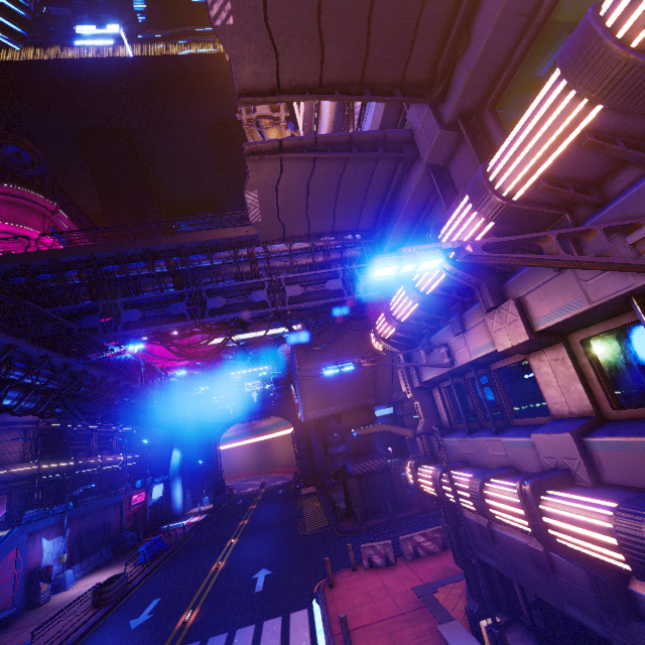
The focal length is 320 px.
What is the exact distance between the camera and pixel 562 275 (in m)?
4.71

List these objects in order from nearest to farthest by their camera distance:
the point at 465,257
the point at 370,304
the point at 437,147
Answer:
the point at 465,257, the point at 437,147, the point at 370,304

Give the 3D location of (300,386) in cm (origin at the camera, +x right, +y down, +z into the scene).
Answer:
(-158, 467, 2352)

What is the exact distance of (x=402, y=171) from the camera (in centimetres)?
868

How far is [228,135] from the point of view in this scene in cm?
6531

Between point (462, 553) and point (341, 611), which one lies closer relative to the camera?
point (462, 553)

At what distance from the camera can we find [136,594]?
18531 mm

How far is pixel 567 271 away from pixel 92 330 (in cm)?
2292

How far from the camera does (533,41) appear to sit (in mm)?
5309

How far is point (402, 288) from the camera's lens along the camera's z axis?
8328 mm

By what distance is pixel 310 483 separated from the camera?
148ft

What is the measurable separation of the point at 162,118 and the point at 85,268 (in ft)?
189

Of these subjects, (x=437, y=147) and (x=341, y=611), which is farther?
(x=341, y=611)

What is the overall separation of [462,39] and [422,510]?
2423cm

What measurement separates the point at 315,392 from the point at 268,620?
43.2 feet

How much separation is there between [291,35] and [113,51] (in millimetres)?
89183

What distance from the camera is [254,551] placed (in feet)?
70.4

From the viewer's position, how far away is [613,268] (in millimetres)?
3455

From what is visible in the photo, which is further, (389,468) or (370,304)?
(389,468)

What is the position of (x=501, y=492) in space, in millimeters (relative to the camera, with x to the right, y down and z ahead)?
(3153, 2993, 5684)

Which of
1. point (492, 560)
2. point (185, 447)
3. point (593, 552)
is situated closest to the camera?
point (593, 552)

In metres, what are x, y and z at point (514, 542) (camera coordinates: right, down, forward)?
(4.06, 4.66, 6.82)

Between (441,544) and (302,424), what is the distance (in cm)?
3863
